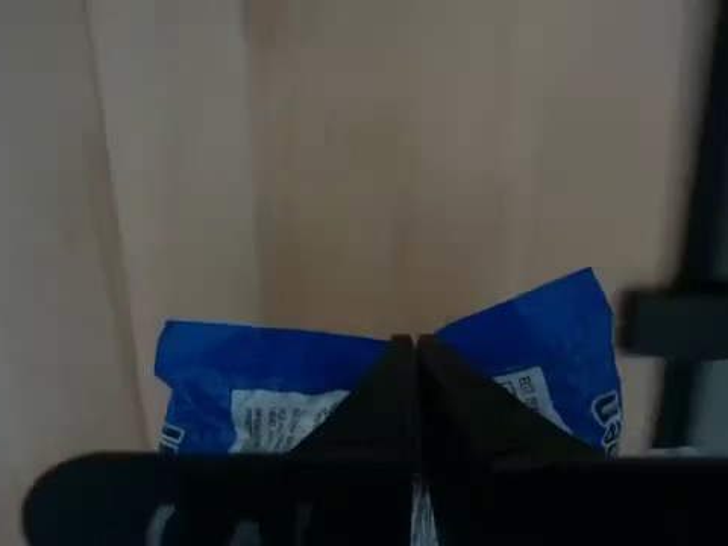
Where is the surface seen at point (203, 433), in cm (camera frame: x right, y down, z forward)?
(-3.4, 3.4, 10.6)

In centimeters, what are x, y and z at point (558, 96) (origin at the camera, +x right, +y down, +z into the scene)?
(6.9, -6.2, 17.1)

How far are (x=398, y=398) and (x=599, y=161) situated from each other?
144 mm

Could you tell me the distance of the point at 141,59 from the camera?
158 mm

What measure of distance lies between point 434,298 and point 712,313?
0.110 metres

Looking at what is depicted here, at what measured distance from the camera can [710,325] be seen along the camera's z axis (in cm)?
18.8

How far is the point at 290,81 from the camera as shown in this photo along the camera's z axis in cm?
16.3

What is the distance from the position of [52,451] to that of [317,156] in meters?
0.146

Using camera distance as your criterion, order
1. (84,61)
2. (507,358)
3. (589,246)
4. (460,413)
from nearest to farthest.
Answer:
(460,413) → (507,358) → (84,61) → (589,246)

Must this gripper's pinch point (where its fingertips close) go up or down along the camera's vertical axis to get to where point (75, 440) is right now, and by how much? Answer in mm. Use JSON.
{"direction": "down", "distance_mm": 42}

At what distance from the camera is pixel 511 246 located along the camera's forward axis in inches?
7.13

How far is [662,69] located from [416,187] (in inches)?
3.85

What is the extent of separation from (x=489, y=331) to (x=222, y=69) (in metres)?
0.123

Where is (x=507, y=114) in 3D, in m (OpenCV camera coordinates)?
(0.050, -0.056, 0.171)

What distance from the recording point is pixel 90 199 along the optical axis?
16.5cm

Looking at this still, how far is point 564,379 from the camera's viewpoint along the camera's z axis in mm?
94

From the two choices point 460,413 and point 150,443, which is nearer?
point 460,413

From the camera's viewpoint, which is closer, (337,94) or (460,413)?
(460,413)

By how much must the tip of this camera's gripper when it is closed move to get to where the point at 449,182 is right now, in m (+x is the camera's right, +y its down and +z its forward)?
(0.017, -0.052, 0.065)

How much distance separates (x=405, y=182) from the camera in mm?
173

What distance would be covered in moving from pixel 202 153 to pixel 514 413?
0.136 meters

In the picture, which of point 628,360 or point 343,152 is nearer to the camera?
point 343,152

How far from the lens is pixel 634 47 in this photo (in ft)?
0.557

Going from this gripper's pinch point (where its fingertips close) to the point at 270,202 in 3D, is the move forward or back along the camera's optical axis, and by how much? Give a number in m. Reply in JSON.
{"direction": "forward", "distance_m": 0.061}

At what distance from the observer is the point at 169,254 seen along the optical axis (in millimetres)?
171

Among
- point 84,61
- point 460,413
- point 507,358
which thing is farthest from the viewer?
point 84,61

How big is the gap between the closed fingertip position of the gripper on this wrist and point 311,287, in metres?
0.077
